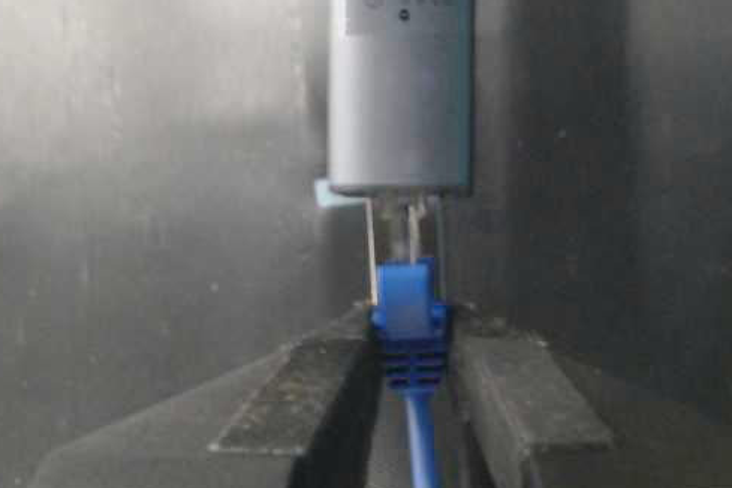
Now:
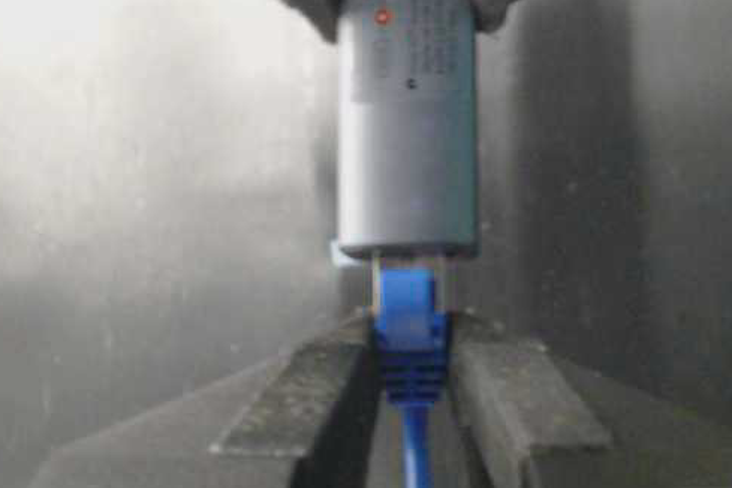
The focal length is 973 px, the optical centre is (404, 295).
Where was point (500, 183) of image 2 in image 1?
[489, 127]
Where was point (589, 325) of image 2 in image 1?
[573, 276]
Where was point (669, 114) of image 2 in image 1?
[663, 63]
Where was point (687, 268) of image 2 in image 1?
[673, 222]
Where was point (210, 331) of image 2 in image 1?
[190, 269]
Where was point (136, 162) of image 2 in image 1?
[113, 90]
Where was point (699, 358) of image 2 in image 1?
[681, 312]
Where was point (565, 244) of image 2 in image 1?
[552, 193]
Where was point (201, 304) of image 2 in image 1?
[180, 241]
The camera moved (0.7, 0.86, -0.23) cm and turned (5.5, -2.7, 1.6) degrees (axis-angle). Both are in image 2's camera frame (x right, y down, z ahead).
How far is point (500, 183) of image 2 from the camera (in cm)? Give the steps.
Same point in image 1: (489, 127)
Lens distortion: small
Corrected for the turn = (489, 127) rotated by (-5.5, 2.7, -1.6) degrees = (531, 218)
Shift in y = 218 − 183 = 35 px
Pixels from centre = 218 − 295 = -77 px
Depth = (focal length × move down − pixels from centre × move ahead) / shift = (973 × 0.86 − (-77) × (-0.23)) / 35 = (836.78 − 17.71) / 35 = 819.07 / 35 = 23.4 cm
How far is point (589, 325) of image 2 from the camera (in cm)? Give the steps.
Same point in image 1: (573, 276)
Lens distortion: small
Corrected for the turn = (573, 276) rotated by (-5.5, 2.7, -1.6) degrees = (622, 364)
Shift in y = 364 − 325 = 39 px
Pixels from centre = 364 − 295 = 69 px
Depth = (focal length × move down − pixels from centre × move ahead) / shift = (973 × 0.86 − 69 × (-0.23)) / 39 = (836.78 − (-15.87)) / 39 = 852.65 / 39 = 21.9 cm
